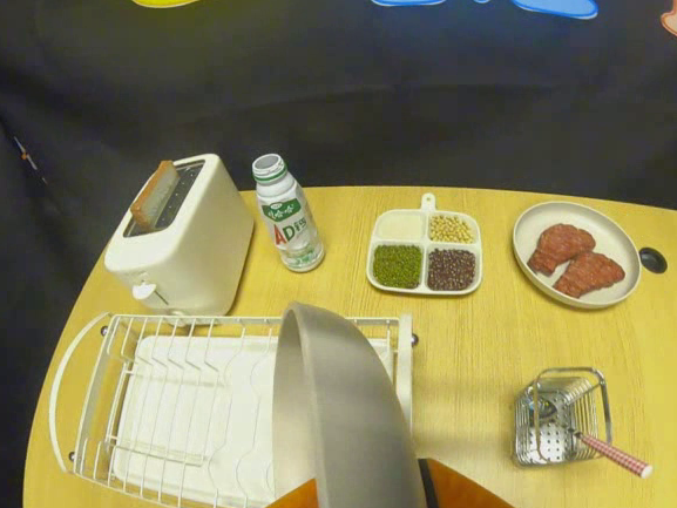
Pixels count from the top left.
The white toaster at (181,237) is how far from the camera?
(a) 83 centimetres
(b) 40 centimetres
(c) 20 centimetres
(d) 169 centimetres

b

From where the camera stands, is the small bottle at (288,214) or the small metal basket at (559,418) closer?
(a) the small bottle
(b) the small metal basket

b

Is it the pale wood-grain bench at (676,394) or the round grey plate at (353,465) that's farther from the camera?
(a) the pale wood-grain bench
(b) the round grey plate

a

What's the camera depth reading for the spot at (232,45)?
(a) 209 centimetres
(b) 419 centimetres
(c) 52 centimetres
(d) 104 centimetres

c

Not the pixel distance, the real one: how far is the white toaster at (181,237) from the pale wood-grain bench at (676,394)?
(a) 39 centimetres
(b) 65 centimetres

b

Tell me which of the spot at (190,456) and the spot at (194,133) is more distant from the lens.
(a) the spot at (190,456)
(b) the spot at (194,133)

b

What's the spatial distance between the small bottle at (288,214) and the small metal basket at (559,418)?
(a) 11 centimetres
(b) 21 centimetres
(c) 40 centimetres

c

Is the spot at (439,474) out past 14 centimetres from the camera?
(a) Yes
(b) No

b

